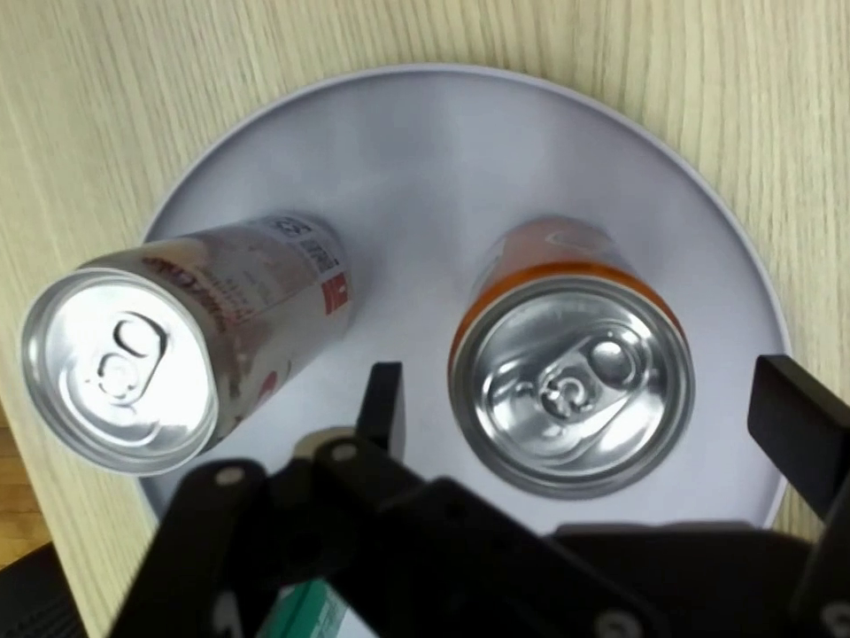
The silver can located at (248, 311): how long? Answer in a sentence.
The span of the silver can located at (248, 311) along its longest direction is 11.2 cm.
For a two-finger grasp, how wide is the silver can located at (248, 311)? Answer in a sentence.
The silver can located at (248, 311) measures 5.1 cm across.
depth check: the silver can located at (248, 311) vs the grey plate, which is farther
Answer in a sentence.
Given the silver can located at (248, 311) and the grey plate, the farther one from the lens is the grey plate.
